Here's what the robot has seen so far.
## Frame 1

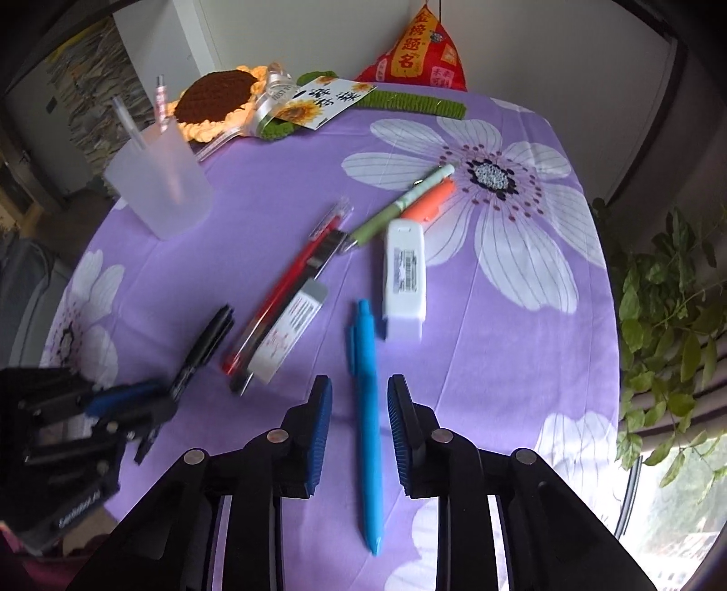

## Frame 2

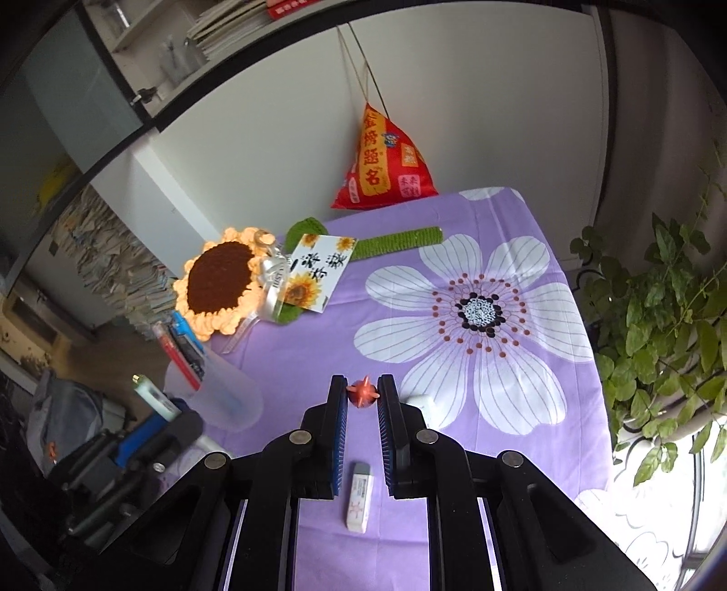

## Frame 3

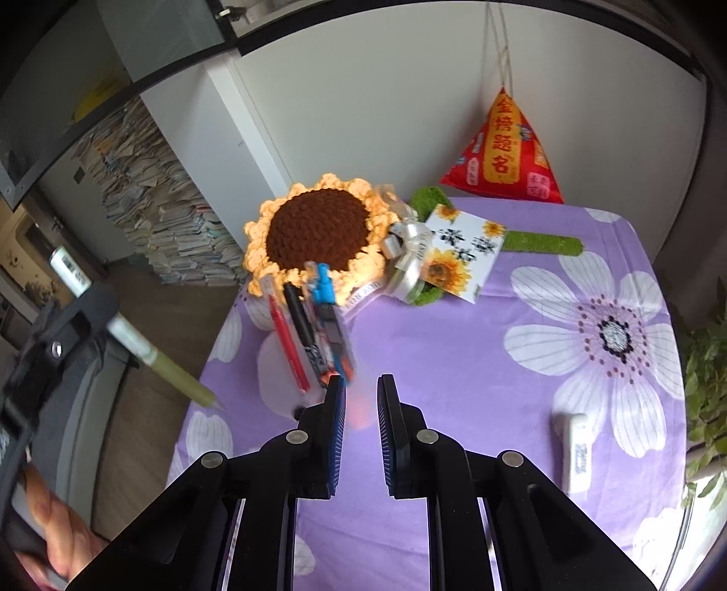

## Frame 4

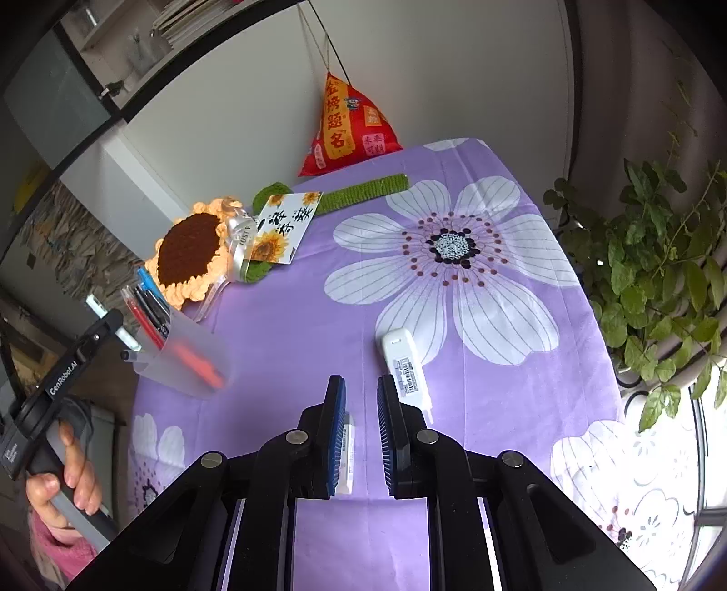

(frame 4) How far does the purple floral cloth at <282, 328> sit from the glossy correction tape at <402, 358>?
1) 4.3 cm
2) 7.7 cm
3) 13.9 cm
3
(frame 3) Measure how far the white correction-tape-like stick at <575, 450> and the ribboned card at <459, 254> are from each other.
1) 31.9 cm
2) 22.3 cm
2
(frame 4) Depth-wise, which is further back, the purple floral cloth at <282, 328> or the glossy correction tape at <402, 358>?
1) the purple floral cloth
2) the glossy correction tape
1
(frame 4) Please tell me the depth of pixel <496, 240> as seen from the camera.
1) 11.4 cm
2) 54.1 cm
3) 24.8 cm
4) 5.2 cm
3
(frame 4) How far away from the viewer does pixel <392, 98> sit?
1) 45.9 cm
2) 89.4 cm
1
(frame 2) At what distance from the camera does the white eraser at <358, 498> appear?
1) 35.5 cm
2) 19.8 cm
2
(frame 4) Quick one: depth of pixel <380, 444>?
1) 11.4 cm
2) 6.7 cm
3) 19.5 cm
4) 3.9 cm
3
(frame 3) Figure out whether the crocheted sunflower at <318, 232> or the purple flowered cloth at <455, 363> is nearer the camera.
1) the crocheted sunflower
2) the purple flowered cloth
2
